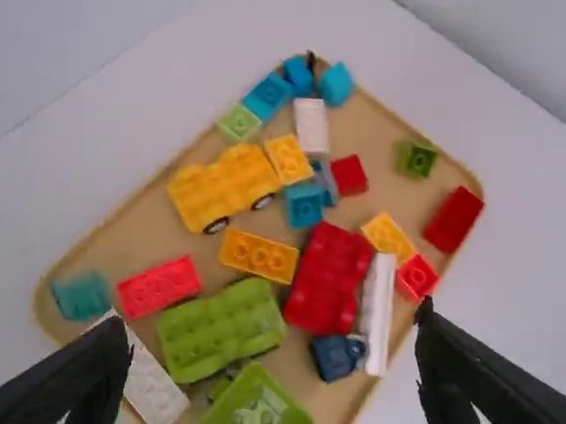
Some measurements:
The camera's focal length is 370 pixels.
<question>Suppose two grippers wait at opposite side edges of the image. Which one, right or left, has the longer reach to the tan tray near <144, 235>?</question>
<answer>Right</answer>
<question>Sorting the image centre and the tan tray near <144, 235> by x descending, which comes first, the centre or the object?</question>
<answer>The centre</answer>
